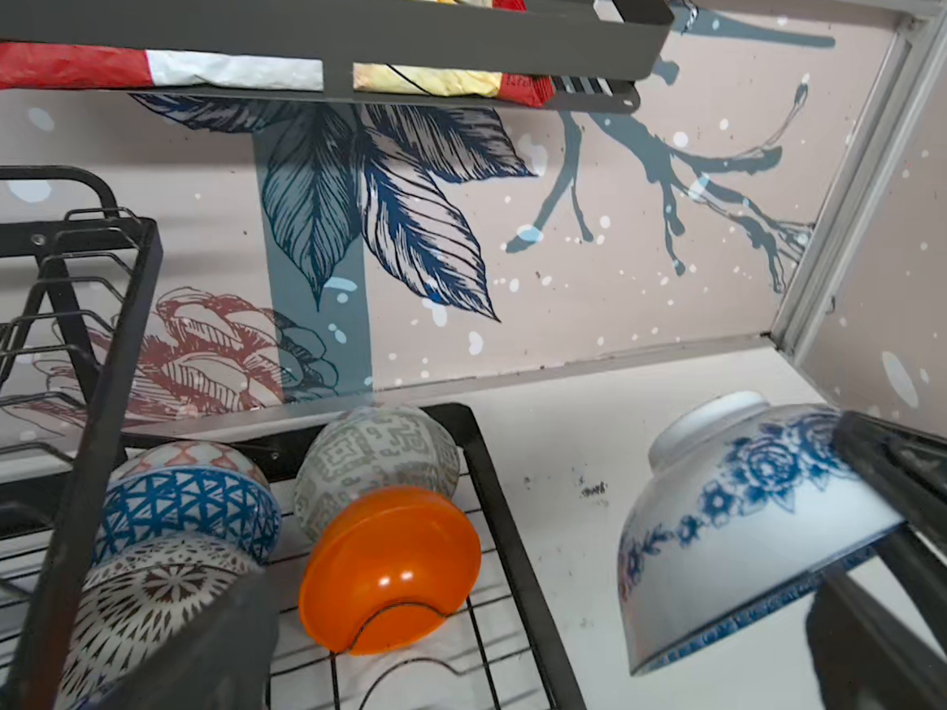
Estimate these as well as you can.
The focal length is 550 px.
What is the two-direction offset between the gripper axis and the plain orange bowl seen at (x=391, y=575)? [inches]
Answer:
Left 3.9in, down 9.6in
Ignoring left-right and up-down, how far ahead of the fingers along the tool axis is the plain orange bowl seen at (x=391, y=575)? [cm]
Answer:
Approximately 18.5cm
